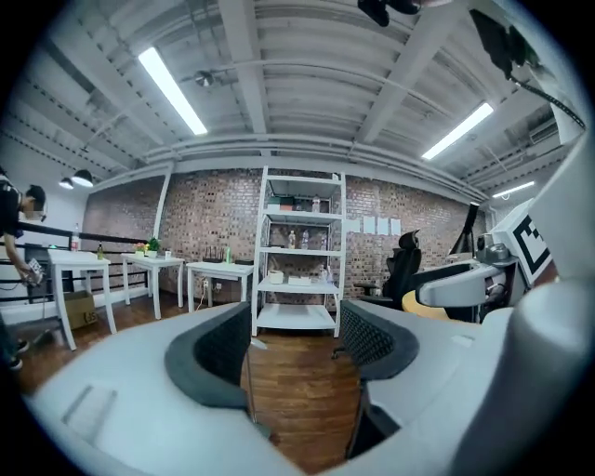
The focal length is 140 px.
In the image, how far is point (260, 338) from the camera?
1.328 meters

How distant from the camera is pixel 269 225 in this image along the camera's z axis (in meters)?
2.112

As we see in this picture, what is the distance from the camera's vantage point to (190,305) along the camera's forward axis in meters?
1.421

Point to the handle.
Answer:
[248, 377]

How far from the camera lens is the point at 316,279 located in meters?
1.904

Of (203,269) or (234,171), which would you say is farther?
(234,171)

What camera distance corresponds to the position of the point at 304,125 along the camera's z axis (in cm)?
193.9

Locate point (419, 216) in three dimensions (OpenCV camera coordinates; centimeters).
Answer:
(249.4, -37.2, 232.0)

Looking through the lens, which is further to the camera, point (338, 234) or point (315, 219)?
point (338, 234)

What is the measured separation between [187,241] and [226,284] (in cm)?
102.4

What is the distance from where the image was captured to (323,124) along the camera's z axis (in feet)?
6.188

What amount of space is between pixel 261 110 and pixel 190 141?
131.8 centimetres

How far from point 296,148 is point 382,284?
8.791ft

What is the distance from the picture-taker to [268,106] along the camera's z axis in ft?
5.201

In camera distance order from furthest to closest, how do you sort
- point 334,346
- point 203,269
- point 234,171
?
point 234,171 → point 203,269 → point 334,346

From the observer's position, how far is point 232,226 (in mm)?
2134

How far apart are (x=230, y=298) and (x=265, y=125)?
2646 mm

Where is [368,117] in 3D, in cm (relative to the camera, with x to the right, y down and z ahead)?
(103.1, -169.9, 155.4)
